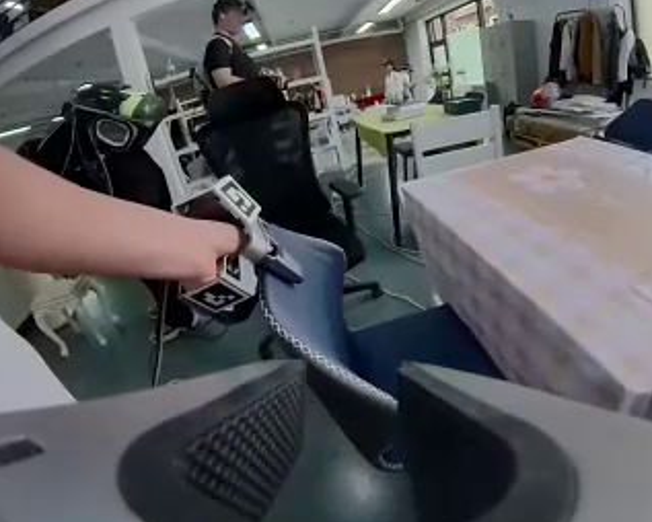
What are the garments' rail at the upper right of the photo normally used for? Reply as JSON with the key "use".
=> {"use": "hanging clothes"}
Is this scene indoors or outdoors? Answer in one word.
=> Indoors
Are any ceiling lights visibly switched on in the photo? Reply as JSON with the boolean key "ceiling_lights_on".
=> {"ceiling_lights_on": true}
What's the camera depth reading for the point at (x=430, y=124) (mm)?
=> approx. 1004 mm
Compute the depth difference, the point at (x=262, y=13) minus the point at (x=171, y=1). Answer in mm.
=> approx. 1374 mm
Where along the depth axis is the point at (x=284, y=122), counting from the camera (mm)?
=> approx. 1325 mm
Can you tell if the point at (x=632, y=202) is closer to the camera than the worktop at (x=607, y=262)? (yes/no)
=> no
